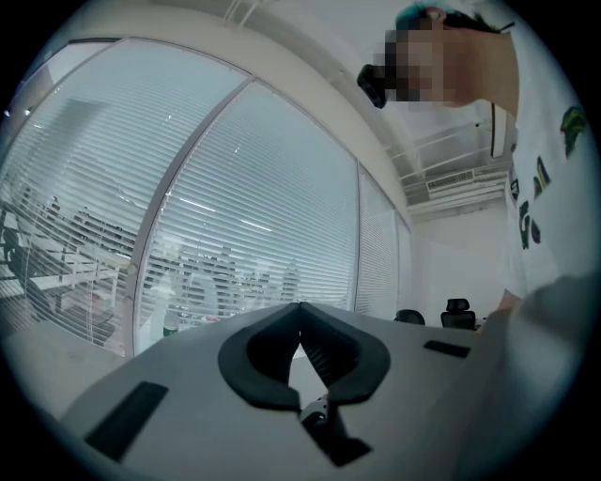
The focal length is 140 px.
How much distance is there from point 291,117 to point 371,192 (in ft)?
3.488

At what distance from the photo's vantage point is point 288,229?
26.79 inches

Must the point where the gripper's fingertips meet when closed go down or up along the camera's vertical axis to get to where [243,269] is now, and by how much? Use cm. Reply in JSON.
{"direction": "down", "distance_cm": 6.1}

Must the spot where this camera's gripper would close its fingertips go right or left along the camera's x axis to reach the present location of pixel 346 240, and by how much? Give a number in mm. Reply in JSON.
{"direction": "right", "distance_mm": 306}

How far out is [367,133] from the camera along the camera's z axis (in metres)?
1.791

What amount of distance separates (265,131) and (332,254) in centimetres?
81.0

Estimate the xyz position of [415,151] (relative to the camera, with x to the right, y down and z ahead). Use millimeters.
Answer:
(2112, -1620, 1928)

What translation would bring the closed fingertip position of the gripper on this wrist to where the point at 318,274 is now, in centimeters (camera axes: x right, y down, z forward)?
(9.1, 13.9, 64.7)

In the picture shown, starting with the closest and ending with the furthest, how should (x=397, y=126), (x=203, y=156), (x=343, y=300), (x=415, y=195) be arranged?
(x=203, y=156) → (x=343, y=300) → (x=397, y=126) → (x=415, y=195)

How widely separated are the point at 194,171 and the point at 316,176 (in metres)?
0.680

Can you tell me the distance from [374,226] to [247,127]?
1.290m

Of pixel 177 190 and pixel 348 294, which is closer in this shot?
pixel 177 190

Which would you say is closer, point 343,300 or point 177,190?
point 177,190

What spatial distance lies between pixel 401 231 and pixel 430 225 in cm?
139.6

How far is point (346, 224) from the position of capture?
98.8 cm

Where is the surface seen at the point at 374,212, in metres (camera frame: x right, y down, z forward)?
(0.753, -0.276, 1.342)

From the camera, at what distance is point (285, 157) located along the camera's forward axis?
722 millimetres

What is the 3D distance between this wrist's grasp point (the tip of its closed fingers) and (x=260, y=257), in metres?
0.495

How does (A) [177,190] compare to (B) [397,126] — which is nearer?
(A) [177,190]

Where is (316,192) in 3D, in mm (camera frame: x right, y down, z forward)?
(100, -292, 839)

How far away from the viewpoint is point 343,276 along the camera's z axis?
88.1 centimetres

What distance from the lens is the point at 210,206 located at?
0.471 metres

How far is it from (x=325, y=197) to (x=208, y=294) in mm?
806

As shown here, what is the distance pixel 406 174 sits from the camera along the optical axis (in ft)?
8.676

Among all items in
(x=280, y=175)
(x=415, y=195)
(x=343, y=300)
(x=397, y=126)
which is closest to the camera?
(x=280, y=175)

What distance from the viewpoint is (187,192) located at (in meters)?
0.417

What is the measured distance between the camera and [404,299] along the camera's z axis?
1798mm
